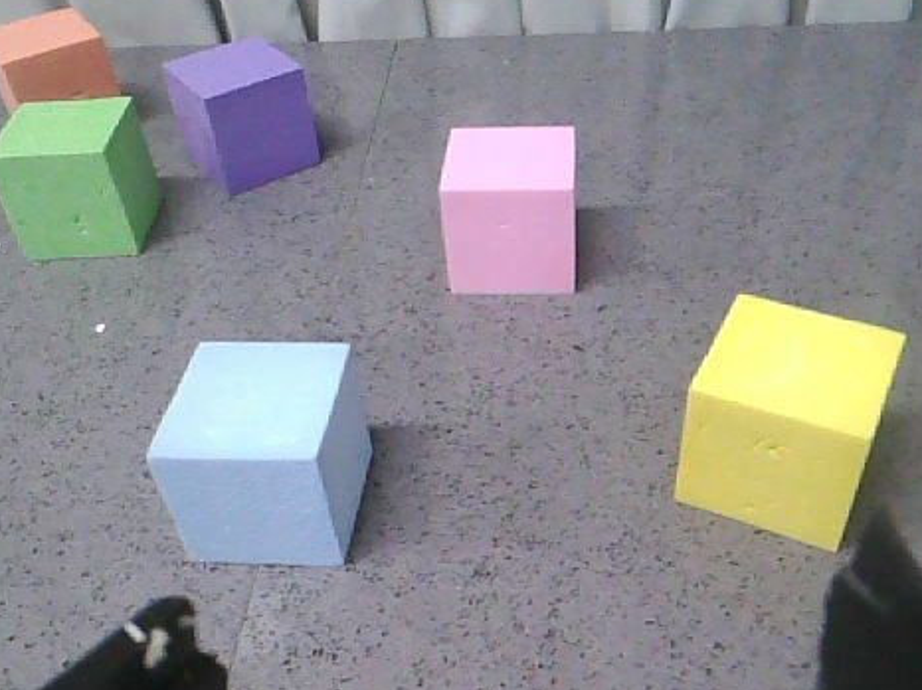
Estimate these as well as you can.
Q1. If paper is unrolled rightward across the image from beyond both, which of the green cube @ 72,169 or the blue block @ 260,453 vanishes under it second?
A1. The blue block.

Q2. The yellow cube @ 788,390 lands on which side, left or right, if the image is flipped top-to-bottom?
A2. Right.

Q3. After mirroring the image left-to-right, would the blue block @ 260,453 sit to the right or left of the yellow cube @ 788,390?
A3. Right.

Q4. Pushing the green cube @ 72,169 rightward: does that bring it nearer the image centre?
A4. Yes.

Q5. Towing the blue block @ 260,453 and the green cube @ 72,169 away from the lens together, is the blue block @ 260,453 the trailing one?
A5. Yes.

